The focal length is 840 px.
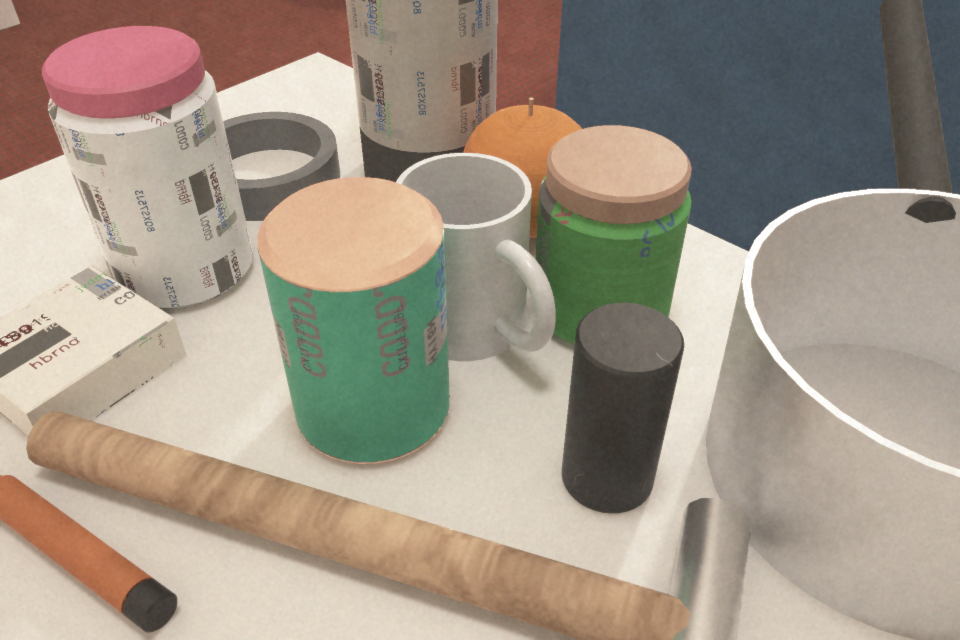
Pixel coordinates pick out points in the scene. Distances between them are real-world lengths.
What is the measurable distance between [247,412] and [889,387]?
313 mm

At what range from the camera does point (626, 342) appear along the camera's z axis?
12.42 inches

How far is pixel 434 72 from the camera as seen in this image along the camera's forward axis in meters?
0.47

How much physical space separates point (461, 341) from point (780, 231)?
0.521ft

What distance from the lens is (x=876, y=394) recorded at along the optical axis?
16.06 inches

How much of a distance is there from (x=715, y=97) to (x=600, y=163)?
1.741 feet

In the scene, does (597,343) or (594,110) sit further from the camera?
(594,110)

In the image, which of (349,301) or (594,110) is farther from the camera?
(594,110)

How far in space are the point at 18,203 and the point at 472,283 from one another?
1.081 ft

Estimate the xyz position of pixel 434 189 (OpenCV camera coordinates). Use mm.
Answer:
(-23, -67, 430)

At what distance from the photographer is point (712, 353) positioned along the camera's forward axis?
0.43 metres

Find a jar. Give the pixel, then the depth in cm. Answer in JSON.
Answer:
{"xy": [151, 161], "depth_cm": 39.6}

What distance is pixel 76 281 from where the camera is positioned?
436mm

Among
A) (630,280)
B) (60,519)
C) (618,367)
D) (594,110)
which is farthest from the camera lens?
(594,110)

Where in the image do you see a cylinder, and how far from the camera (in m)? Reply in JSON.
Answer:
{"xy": [619, 404], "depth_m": 0.314}

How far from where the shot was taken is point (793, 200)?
2.826ft

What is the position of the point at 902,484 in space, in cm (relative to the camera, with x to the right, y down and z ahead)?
(13.7, 5.3, 27.2)

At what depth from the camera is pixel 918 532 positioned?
0.922 feet

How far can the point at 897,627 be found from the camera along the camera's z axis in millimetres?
317
